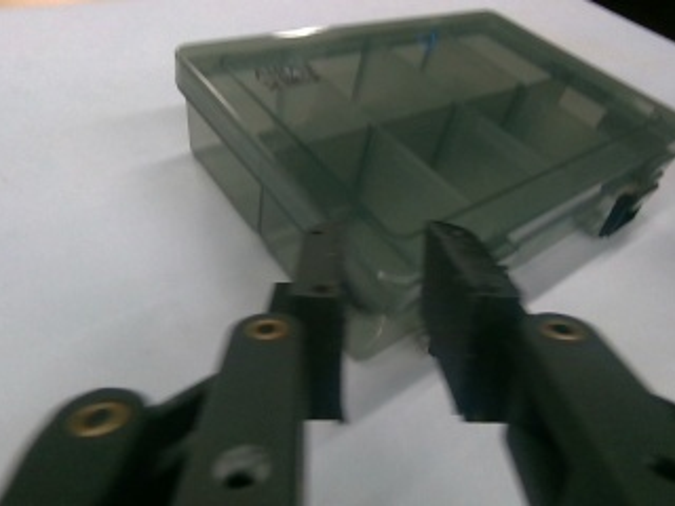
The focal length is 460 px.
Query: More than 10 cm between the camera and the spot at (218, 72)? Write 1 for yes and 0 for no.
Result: 1
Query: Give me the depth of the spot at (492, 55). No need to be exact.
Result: 26 cm from the camera.
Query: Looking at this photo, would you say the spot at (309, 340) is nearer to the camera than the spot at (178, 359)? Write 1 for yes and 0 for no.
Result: 1
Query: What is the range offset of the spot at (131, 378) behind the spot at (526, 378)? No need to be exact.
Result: Approximately 7 cm.
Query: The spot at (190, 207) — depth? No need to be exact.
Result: Around 18 cm.
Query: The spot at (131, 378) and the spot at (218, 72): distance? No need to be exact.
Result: Somewhere around 12 cm.
